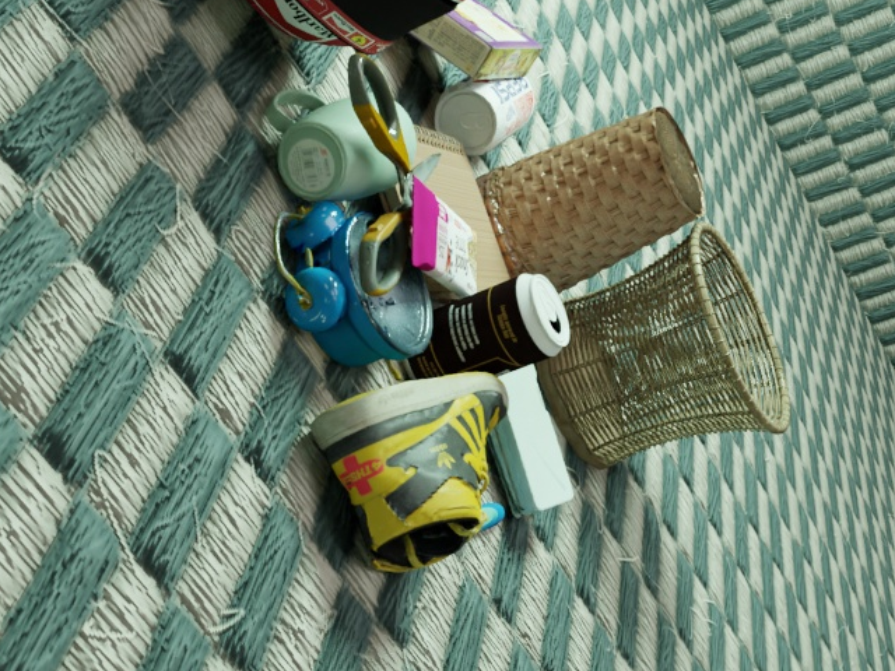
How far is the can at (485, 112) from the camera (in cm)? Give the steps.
Edge pixels: (434, 113), (533, 113)
Real size across the line of sight ≈ 10.4 cm
Size in the image = 533 - 434 = 99 px
Focal length ≈ 1280 px
Depth = focal length * real size / size in the image = 1280 * 10.4 / 99 = 134.5 cm
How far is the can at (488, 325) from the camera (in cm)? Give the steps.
Edge pixels: (409, 364), (563, 303)
Real size across the line of sight ≈ 13.7 cm
Size in the image = sqrt((563 - 409)^2 + (364 - 303)^2) = 166 px
Depth = focal length * real size / size in the image = 1280 * 13.7 / 166 = 105.6 cm
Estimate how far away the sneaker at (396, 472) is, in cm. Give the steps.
Edge pixels: (409, 380), (408, 571)
Real size across the line of sight ≈ 14.3 cm
Size in the image = sqrt((409 - 408)^2 + (571 - 380)^2) = 191 px
Depth = focal length * real size / size in the image = 1280 * 14.3 / 191 = 95.8 cm
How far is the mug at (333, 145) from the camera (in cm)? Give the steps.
Edge pixels: (276, 145), (417, 145)
Real size across the line of sight ≈ 11.3 cm
Size in the image = 417 - 276 = 141 px
Depth = focal length * real size / size in the image = 1280 * 11.3 / 141 = 102.6 cm
